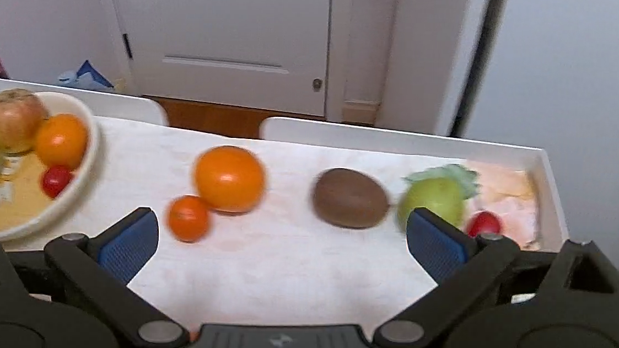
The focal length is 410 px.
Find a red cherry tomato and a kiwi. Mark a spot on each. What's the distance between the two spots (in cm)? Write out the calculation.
Red cherry tomato: at (54, 180), depth: about 33.0 cm
Kiwi: at (345, 198), depth: about 31.5 cm
Difference in the image plane: about 25.5 cm
Depth difference = 33.0 - 31.5 = 1.5 cm
Straight-line distance = sqrt(difference in the image plane^2 + depth difference^2) = sqrt(25.5^2 + 1.5^2) = 25.5 cm
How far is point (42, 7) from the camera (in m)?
1.072
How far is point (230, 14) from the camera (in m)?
1.318
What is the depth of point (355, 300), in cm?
27.8
